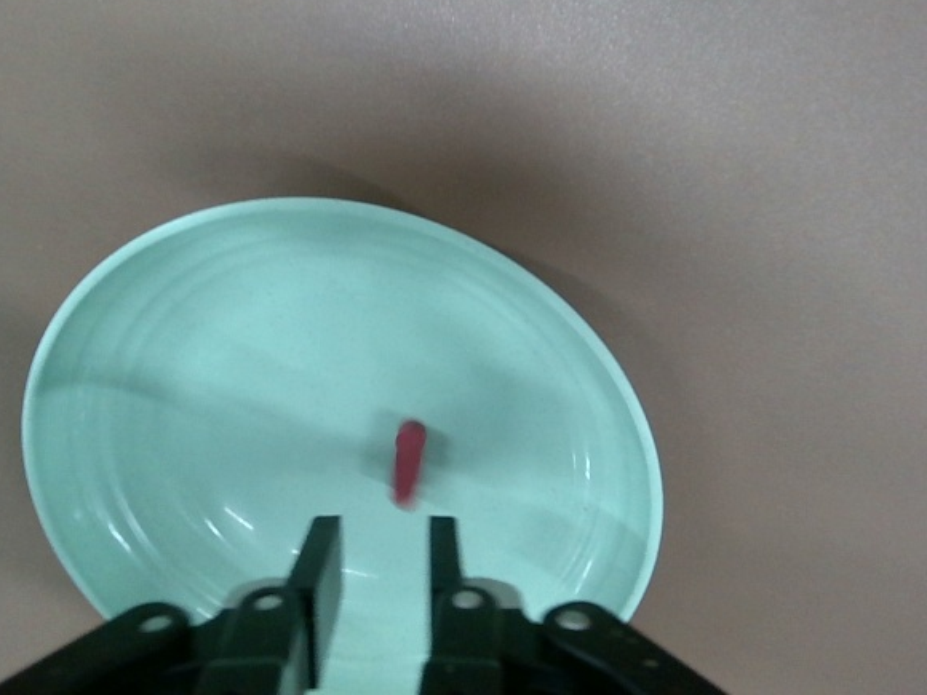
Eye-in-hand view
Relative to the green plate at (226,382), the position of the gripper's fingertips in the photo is lower.
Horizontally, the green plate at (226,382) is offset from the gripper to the left.
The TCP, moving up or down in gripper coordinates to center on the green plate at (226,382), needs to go 0.038 m up.
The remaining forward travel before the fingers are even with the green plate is 0.041 m.
